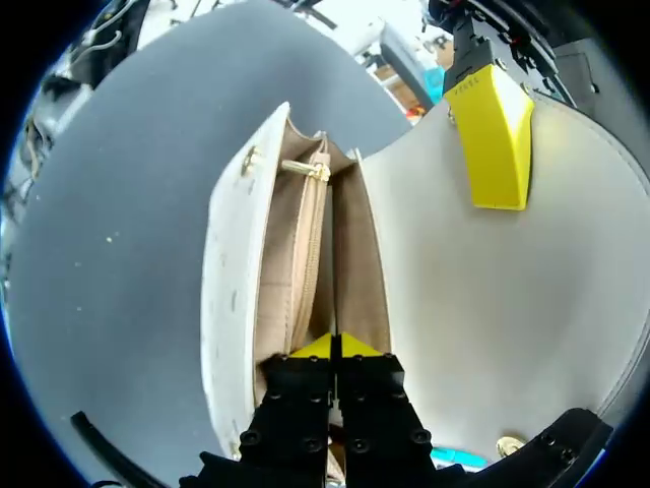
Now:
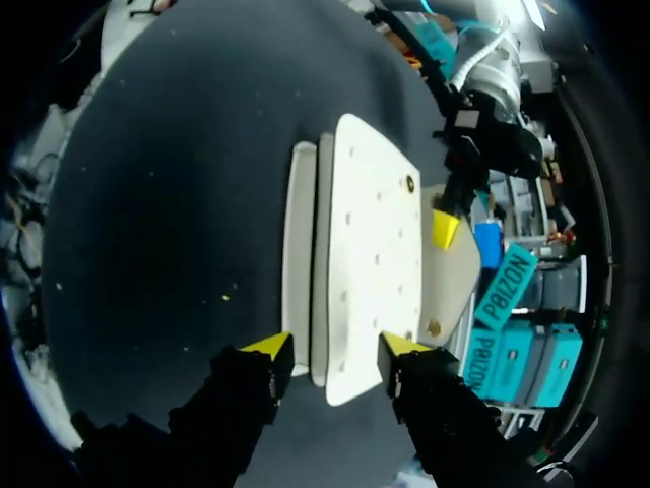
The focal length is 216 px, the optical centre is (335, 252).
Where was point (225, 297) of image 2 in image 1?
[110, 240]
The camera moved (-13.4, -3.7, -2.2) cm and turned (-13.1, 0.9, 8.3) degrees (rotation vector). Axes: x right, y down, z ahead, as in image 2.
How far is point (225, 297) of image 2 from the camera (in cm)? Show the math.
Match in image 1: (110, 240)
Lens distortion: too large to triangulate
Depth by eye ≈ 13.0 cm
